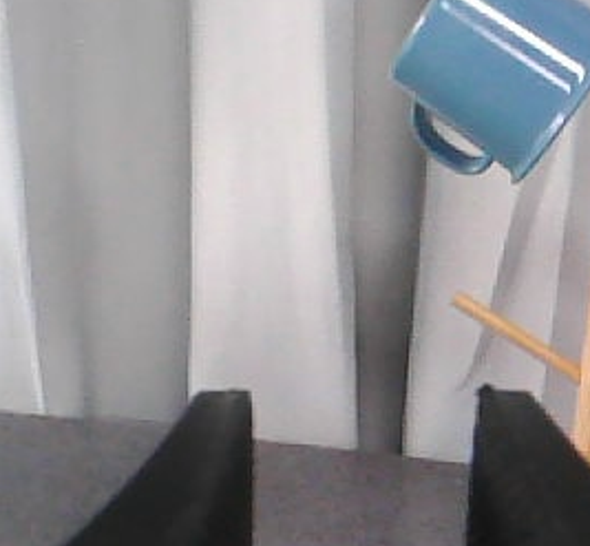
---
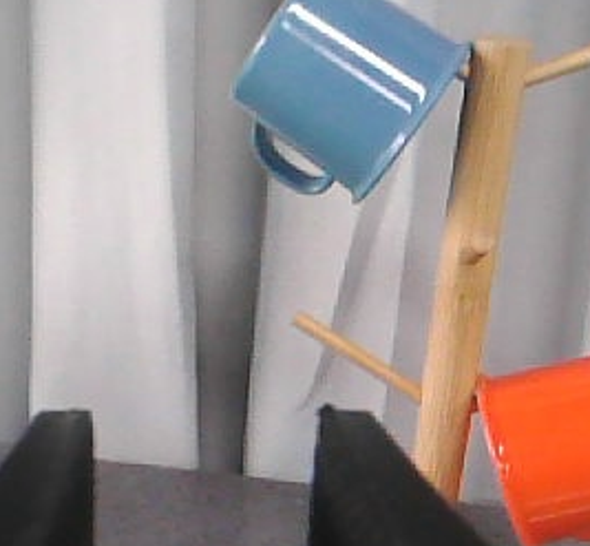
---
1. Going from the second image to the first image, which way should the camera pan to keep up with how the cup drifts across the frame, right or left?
Right.
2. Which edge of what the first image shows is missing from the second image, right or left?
Left.
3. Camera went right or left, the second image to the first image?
Left.
